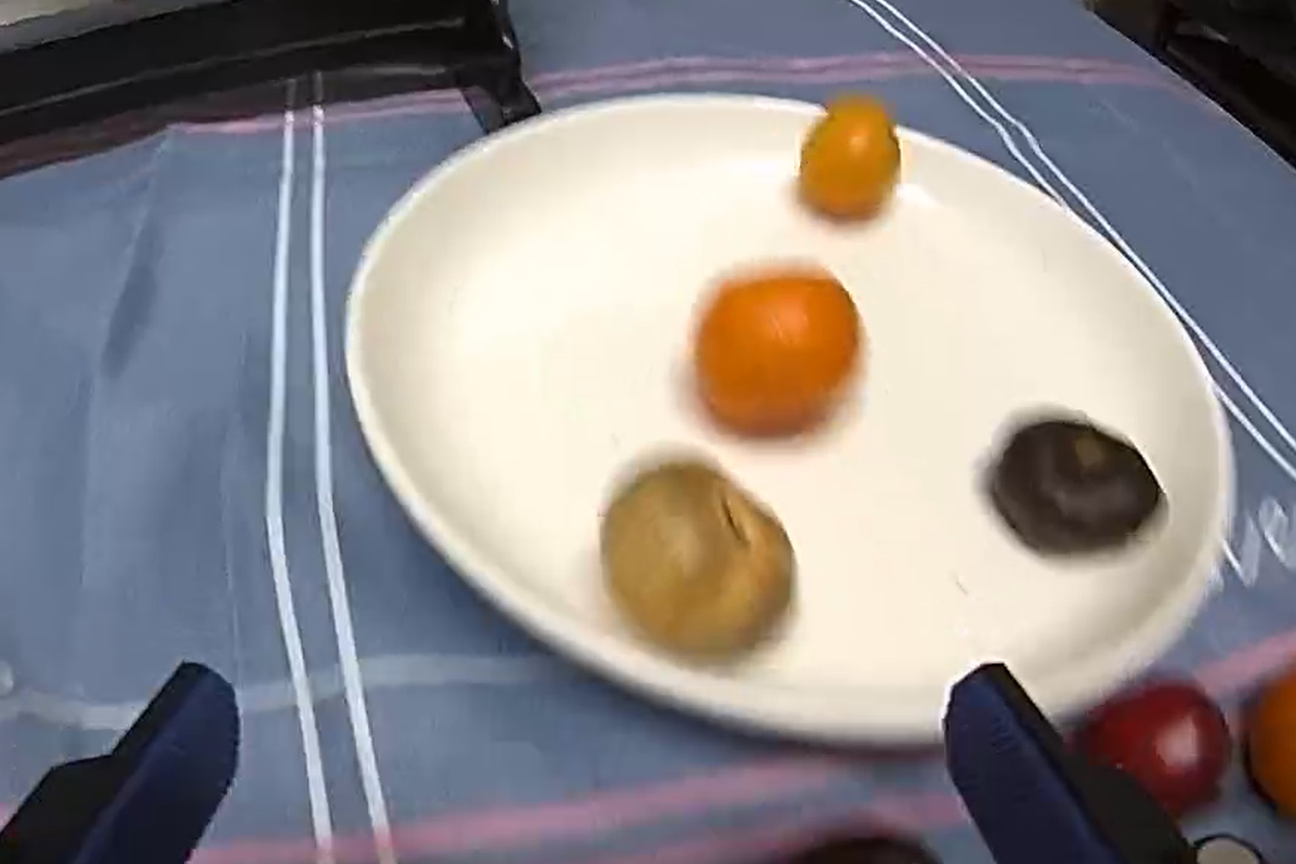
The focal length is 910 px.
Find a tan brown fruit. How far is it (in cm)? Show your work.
Pixel: (696, 561)
Opposite edges: (612, 498), (774, 635)
Size in pixels = √((774 − 612)² + (635 − 498)²) = 212 px
Physical size ≈ 4.5 cm
Depth = focal length × physical size ÷ size in pixels = 910 × 4.5 ÷ 212 = 19.3 cm
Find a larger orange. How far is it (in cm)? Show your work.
Pixel: (775, 349)
Opposite edges: (777, 269), (777, 438)
Size in pixels = 438 − 269 = 169 px
Physical size ≈ 4.3 cm
Depth = focal length × physical size ÷ size in pixels = 910 × 4.3 ÷ 169 = 23.2 cm
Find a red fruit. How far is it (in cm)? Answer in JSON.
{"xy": [1157, 743], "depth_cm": 15.6}
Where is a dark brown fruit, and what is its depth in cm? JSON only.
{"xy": [1075, 483], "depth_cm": 21.1}
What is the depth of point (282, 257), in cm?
30.7
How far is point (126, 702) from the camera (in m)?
0.187
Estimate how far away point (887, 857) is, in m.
0.151
